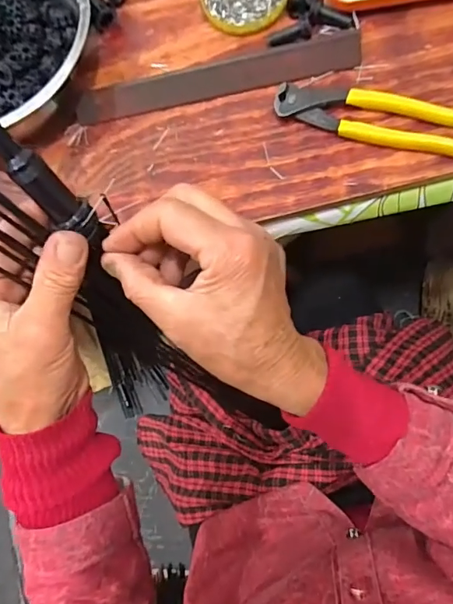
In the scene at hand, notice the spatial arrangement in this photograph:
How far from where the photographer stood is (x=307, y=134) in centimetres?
42.0

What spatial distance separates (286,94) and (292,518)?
39.7 centimetres

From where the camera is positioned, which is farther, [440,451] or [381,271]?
[381,271]

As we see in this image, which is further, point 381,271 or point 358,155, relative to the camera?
point 381,271

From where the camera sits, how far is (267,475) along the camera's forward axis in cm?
47.4

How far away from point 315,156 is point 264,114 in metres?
0.06

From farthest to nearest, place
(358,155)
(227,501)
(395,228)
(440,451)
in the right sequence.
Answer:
(395,228) > (227,501) > (358,155) > (440,451)

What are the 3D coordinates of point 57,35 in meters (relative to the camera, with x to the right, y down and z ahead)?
(-0.157, -0.244, 0.458)

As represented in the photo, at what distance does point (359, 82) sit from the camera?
42.3 cm

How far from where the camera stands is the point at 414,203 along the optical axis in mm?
421

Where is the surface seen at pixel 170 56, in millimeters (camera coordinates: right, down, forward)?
(-53, -233, 467)

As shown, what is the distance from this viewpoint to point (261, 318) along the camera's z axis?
0.776ft

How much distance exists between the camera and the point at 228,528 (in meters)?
0.46

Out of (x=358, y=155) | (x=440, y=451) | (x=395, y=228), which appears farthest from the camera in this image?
(x=395, y=228)

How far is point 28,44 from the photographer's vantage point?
0.47 metres

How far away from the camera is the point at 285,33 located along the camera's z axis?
43.6 centimetres

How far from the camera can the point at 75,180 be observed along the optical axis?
0.46 meters

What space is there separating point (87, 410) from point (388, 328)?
411mm

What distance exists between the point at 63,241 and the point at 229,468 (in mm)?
351

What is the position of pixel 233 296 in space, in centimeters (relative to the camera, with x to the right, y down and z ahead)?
(0.4, -0.2, 23.2)

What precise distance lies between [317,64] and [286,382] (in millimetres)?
318

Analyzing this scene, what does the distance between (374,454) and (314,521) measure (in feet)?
0.60

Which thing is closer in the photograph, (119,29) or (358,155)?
(358,155)
